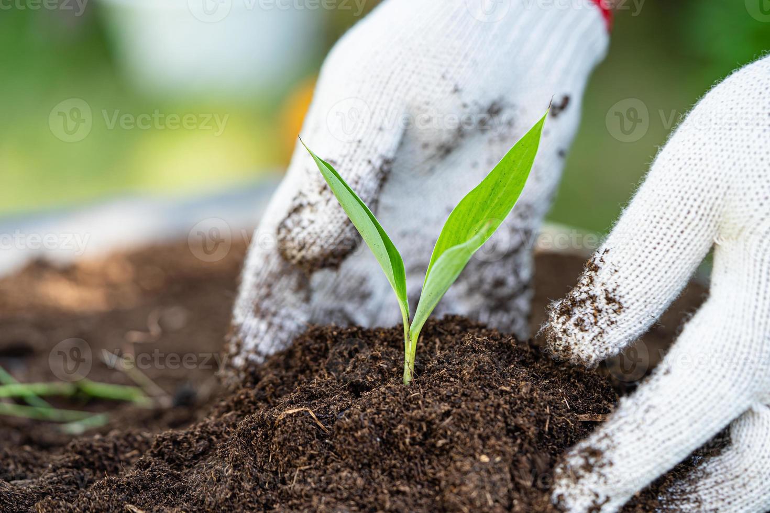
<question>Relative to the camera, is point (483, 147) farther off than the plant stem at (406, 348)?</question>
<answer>yes</answer>
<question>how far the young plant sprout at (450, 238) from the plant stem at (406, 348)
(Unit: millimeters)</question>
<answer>The distance is about 38 mm.</answer>
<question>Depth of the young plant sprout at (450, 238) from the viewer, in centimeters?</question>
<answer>Roughly 25.2 cm.</answer>
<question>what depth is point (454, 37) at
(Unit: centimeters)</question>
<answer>That's 32.5 cm.</answer>
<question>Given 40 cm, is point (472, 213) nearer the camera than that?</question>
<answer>yes</answer>
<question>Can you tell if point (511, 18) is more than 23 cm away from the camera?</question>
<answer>yes</answer>
